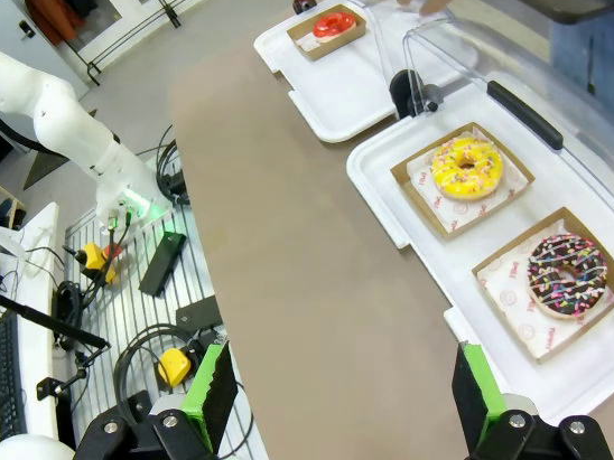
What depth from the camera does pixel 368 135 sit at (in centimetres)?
62.0

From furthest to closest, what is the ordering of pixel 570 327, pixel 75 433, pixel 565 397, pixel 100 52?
pixel 100 52 → pixel 75 433 → pixel 570 327 → pixel 565 397

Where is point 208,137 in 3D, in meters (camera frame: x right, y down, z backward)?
(-0.197, -0.186, -0.784)

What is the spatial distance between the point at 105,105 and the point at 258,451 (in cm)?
366.7

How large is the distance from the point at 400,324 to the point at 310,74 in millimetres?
510

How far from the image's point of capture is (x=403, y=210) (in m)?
0.524

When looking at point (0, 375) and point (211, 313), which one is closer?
point (211, 313)

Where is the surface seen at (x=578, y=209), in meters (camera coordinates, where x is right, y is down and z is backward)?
(0.335, -0.026, -0.425)

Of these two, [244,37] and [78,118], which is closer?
[78,118]

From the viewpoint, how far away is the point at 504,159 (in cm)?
48.1

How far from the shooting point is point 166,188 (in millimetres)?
940

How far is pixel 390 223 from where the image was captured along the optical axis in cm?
50.2

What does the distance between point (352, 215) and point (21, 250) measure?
891mm

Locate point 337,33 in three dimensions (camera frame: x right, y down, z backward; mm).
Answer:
(59, -403, -764)

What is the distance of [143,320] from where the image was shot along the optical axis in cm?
80.3

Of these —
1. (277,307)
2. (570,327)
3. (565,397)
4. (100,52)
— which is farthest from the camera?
(100,52)

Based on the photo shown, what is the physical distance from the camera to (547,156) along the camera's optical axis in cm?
47.8

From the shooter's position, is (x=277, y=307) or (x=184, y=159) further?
(x=184, y=159)

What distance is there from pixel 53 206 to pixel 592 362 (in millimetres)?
1386

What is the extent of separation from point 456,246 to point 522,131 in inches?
8.23

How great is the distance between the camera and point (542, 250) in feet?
1.270

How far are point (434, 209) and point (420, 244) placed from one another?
52 millimetres

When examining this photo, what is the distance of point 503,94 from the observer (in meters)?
0.316
